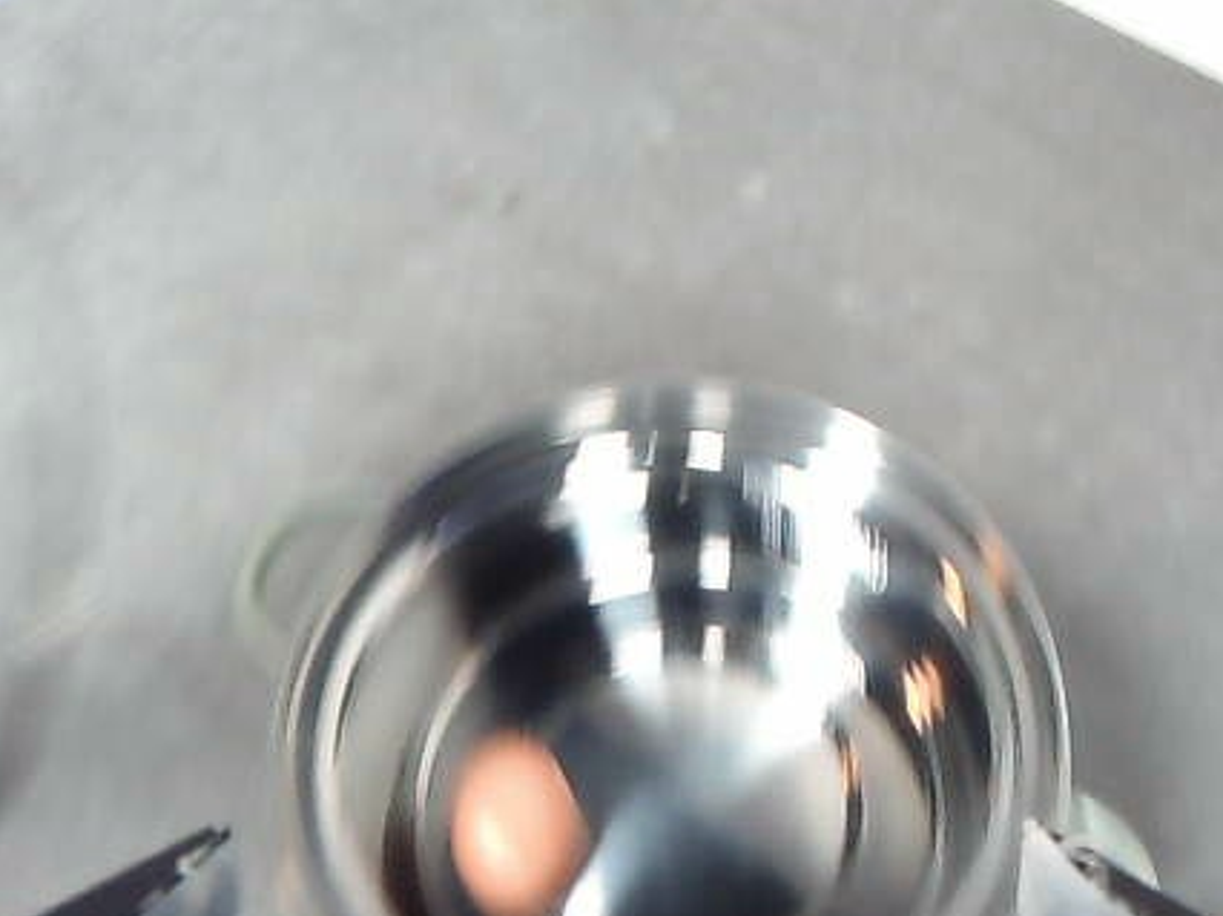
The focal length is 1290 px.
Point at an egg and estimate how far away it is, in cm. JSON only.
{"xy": [518, 822], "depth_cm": 44.0}
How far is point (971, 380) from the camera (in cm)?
57.4
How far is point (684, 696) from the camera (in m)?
0.470
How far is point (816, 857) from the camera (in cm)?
45.4
